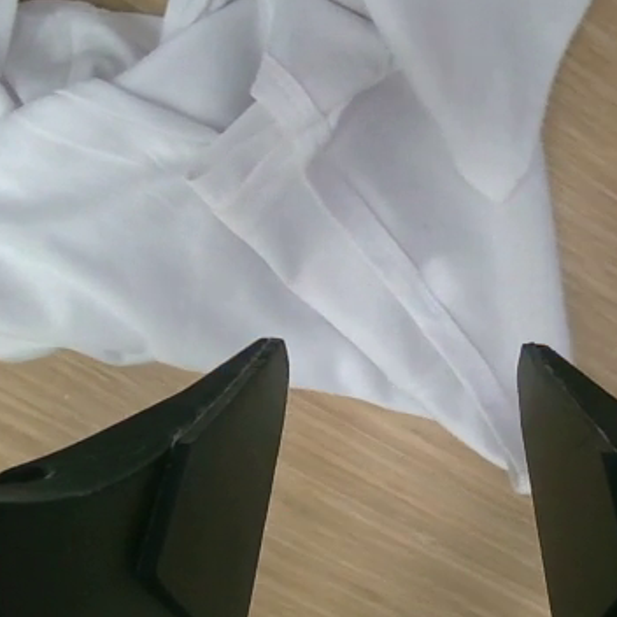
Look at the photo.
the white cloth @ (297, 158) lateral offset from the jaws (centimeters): 3.6 left
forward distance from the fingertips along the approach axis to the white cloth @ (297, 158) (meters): 0.095
